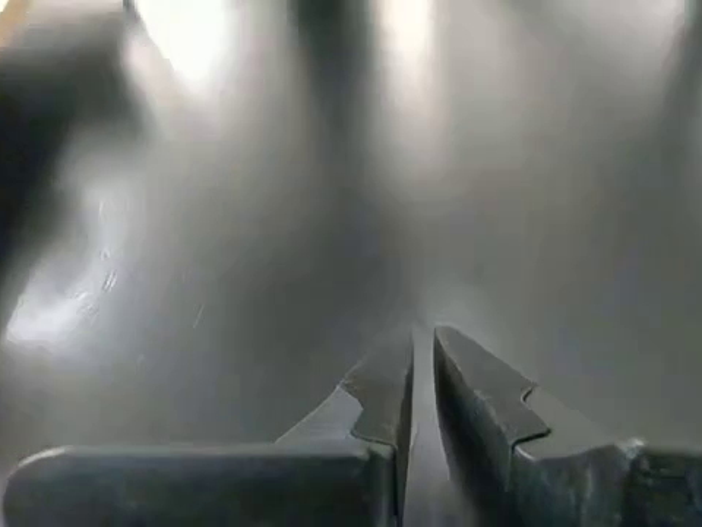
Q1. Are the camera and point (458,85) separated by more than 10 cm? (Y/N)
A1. Y.

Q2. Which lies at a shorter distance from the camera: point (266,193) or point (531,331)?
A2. In this photo, of point (266,193) and point (531,331), the one closer to the camera is point (531,331).

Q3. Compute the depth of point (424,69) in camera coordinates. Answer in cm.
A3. The distance between the camera and point (424,69) comes out to 25.8 cm.

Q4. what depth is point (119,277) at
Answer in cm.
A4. From the look of it, point (119,277) is 22.4 cm from the camera.

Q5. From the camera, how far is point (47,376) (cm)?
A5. The distance between the lens and point (47,376) is 20.3 cm.

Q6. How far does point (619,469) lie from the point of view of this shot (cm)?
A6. From the lens, point (619,469) is about 3.6 cm away.

